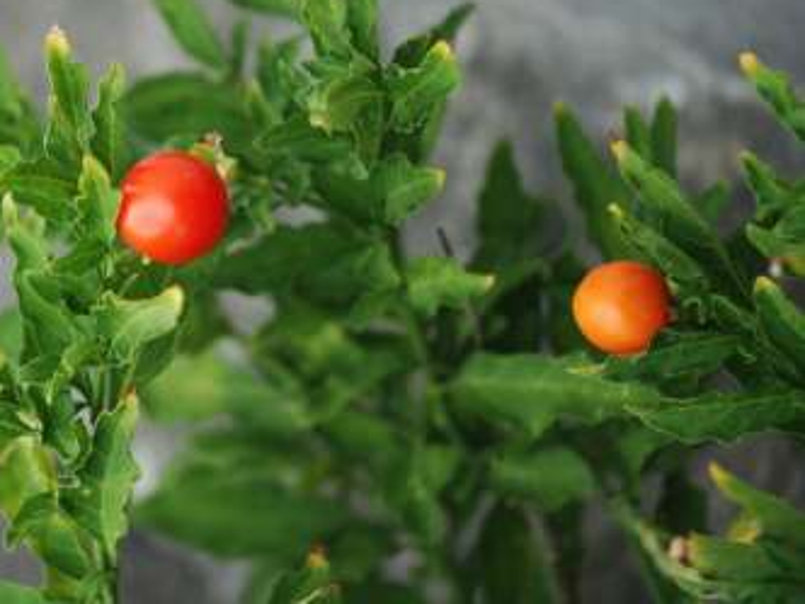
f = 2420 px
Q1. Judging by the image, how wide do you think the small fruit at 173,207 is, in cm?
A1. It measures about 1.5 centimetres.

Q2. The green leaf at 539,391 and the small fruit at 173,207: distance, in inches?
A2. I get 3.3 inches.

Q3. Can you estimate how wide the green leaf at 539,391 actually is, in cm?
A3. I'd estimate 1.2 centimetres.

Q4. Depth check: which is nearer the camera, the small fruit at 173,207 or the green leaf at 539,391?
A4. It looks like the small fruit is nearer.

